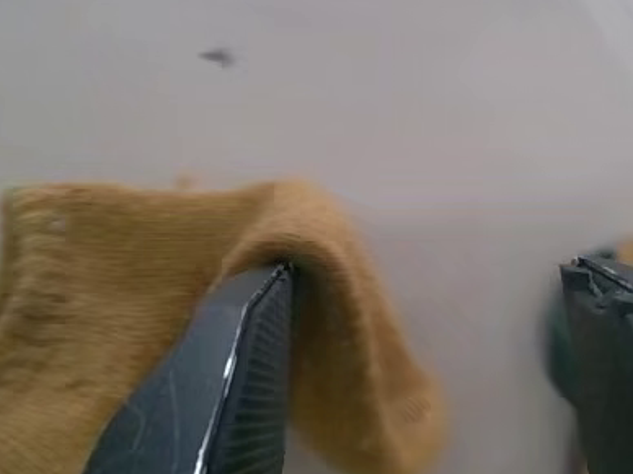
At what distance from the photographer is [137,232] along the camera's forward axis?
0.114 meters

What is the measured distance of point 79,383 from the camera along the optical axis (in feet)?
0.338

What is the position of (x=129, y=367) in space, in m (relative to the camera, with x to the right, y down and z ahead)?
(-0.029, 0.021, 0.105)

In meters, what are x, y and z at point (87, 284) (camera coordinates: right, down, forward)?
(-0.038, 0.008, 0.111)

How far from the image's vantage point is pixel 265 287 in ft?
0.275

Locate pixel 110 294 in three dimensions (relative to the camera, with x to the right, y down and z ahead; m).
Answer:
(-0.034, 0.009, 0.111)

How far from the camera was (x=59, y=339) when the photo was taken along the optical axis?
106 millimetres

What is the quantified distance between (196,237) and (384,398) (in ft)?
0.142

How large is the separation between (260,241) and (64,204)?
0.039 metres

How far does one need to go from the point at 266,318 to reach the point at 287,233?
0.066ft

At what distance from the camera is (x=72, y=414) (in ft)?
0.327

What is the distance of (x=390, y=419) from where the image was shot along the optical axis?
0.363 ft

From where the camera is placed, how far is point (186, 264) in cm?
11.5

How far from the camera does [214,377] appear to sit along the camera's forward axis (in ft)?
0.226

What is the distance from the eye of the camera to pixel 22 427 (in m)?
0.098
